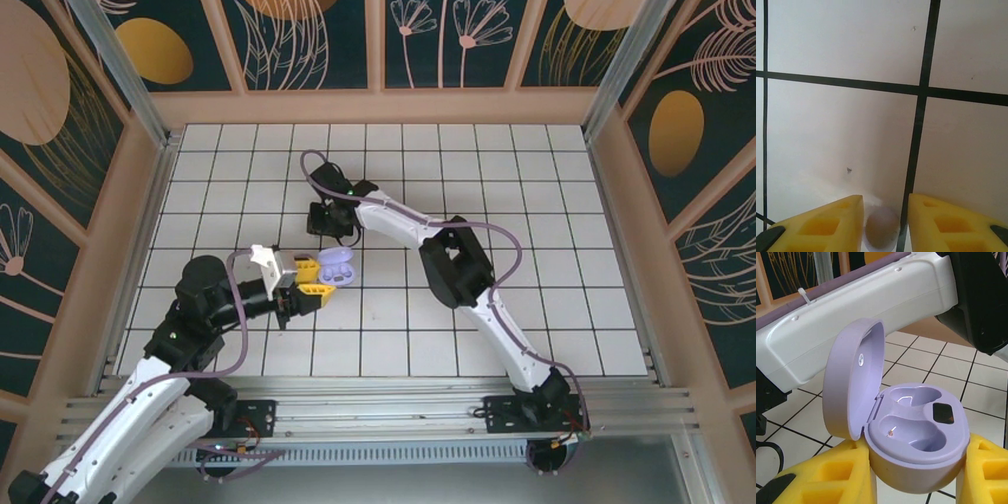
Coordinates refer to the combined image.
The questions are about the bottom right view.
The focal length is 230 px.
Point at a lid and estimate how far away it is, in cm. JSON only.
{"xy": [850, 376], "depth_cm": 6.4}
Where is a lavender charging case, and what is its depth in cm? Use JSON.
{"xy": [917, 428], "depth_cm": 8.9}
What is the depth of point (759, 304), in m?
0.664
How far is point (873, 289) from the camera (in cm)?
18.8
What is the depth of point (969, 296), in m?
0.200
